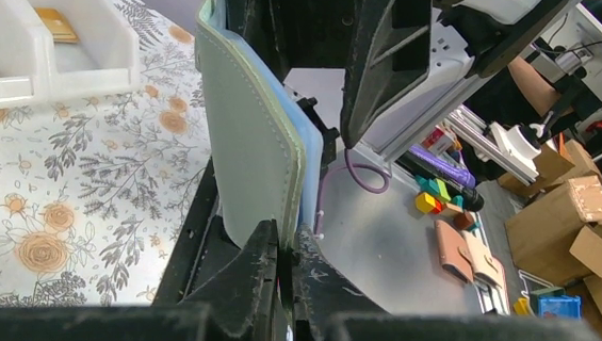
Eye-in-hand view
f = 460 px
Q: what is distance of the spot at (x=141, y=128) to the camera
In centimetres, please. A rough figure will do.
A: Roughly 57 cm.
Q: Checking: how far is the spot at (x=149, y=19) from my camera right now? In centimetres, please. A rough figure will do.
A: I'd say 73 cm.
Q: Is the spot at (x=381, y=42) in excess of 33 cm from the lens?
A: no
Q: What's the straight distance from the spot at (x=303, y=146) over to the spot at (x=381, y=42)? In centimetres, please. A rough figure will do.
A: approx 10 cm
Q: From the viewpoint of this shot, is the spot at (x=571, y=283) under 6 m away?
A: yes
